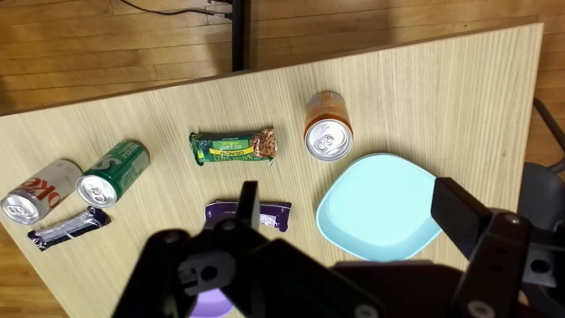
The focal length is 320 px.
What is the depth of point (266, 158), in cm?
48.4
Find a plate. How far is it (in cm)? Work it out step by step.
Location: (375, 221)
Edge pixels: (335, 180), (432, 239)
Size in pixels = sqrt((432 - 335)^2 + (239 - 180)^2) = 114 px
Real size: about 18.4 cm
Distance from the camera = focal length * real size / size in pixels = 320 * 18.4 / 114 = 51.6 cm
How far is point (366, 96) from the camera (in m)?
0.45
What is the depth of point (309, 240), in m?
0.57
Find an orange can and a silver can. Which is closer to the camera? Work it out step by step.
Orange can: at (328, 131), depth: about 36.6 cm
Silver can: at (36, 197), depth: about 45.4 cm
Compare the depths: 36.6 < 45.4
Closer: orange can
